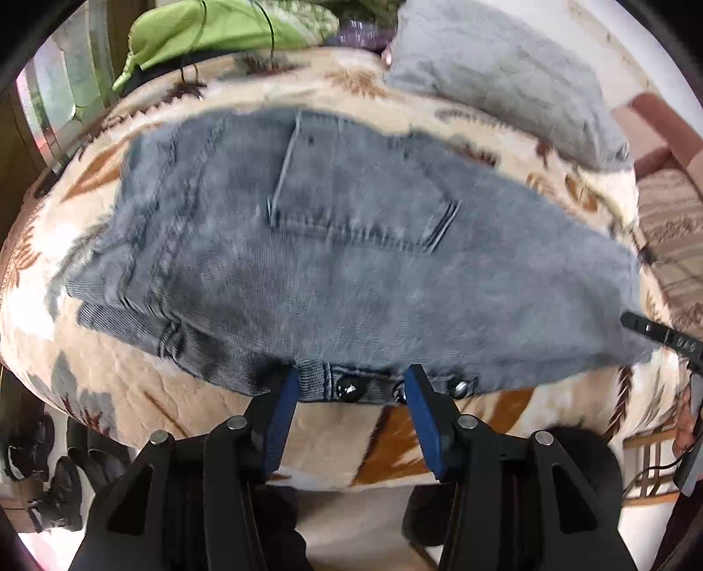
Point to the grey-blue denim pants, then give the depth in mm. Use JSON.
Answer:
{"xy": [351, 263], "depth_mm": 142}

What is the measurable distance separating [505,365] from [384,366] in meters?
0.086

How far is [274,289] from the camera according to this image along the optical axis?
12.0cm

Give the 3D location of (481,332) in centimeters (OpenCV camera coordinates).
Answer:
(8.3, 1.9, 15.6)

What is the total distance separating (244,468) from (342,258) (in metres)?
0.108

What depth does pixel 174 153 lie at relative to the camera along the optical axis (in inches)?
5.15

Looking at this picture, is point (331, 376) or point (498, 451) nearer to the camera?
point (498, 451)

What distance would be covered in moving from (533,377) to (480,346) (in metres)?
0.056

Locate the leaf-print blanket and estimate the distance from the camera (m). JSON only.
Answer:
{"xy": [131, 395], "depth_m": 0.120}

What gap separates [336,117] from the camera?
18.2 centimetres

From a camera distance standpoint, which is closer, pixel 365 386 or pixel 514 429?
pixel 365 386

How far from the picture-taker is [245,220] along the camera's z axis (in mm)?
122

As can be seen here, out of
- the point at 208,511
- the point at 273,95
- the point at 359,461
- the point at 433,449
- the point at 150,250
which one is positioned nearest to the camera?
the point at 208,511

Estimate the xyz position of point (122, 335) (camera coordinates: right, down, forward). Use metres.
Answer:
(-0.127, 0.018, 0.109)

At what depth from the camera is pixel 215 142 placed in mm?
128

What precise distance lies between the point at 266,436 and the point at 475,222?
213 millimetres

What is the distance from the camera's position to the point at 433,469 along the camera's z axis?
0.228 feet

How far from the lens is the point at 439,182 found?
20.1 cm

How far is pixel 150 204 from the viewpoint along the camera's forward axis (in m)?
0.119
